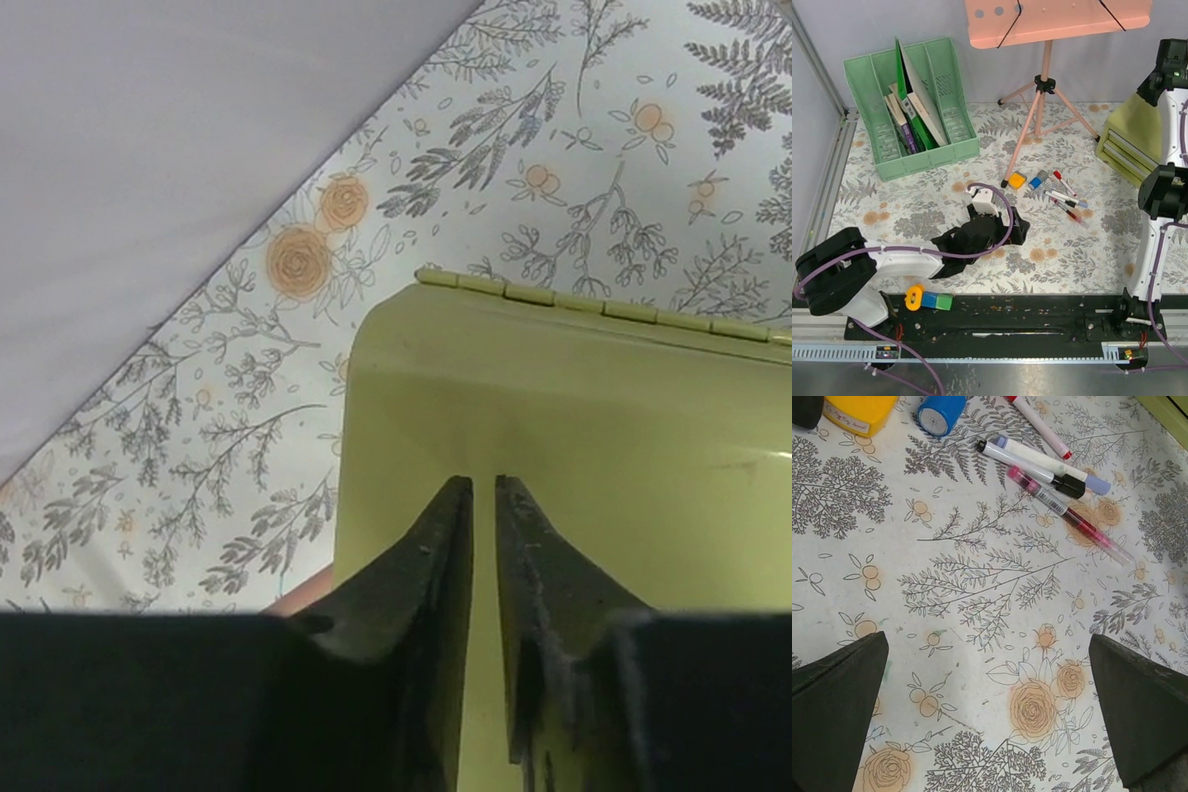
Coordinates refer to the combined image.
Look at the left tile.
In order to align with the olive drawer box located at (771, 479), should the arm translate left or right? right
